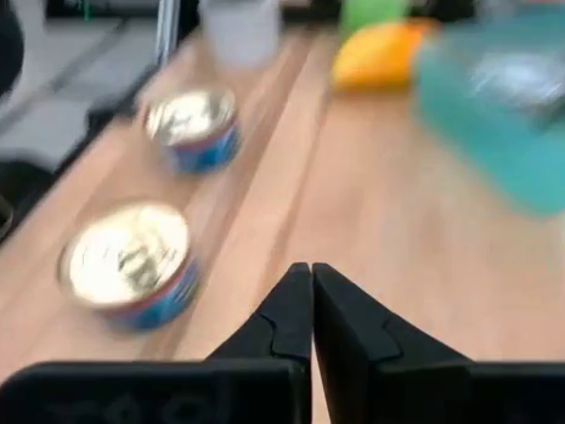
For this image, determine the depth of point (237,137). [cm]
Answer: About 36.2 cm.
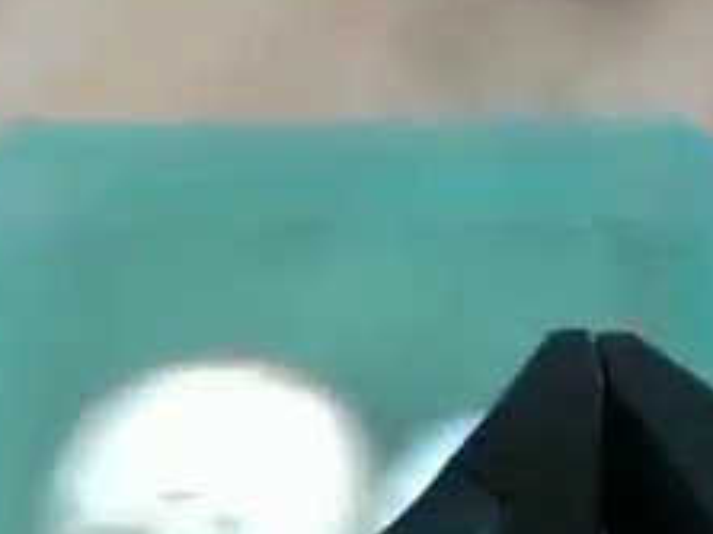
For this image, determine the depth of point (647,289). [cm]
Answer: About 39.5 cm.
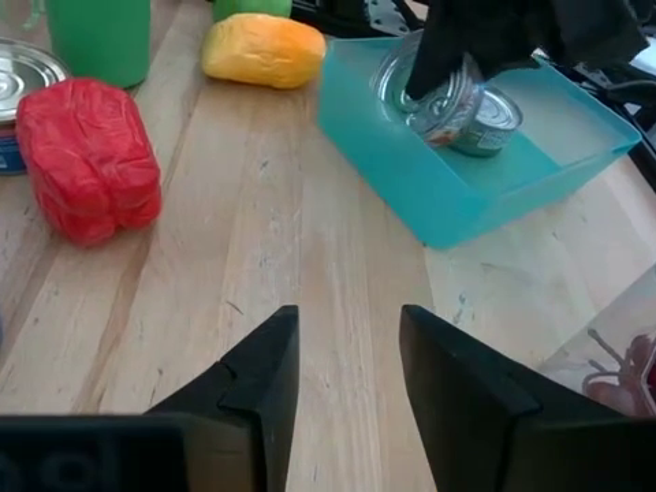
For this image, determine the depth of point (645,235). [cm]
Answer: About 44.0 cm.
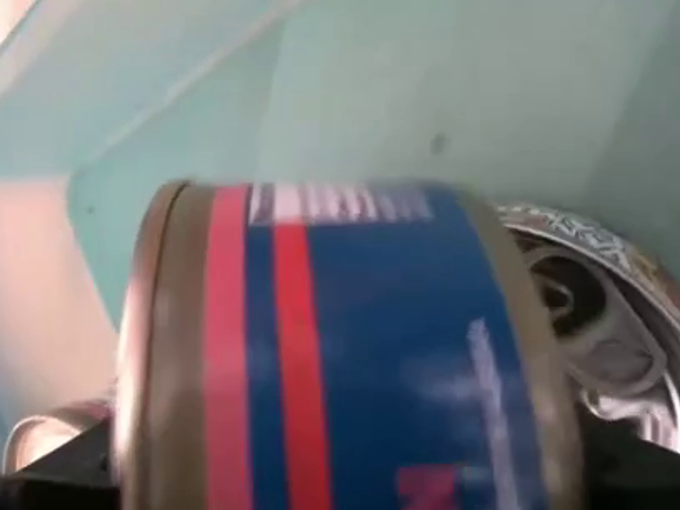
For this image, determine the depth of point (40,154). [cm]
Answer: About 23.1 cm.
